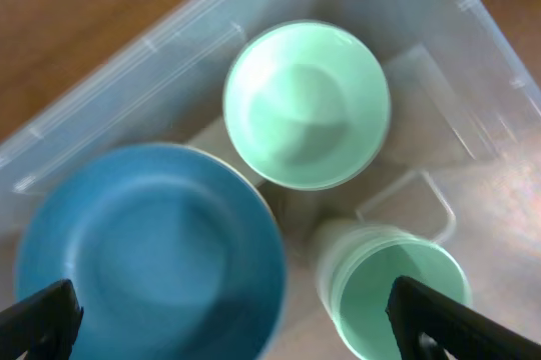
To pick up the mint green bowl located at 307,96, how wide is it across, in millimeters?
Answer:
121
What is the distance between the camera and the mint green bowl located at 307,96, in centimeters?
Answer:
28.2
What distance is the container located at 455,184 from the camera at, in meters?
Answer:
0.307
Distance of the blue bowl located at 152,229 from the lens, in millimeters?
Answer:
293
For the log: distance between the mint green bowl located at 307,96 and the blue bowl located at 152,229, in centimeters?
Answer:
18.1
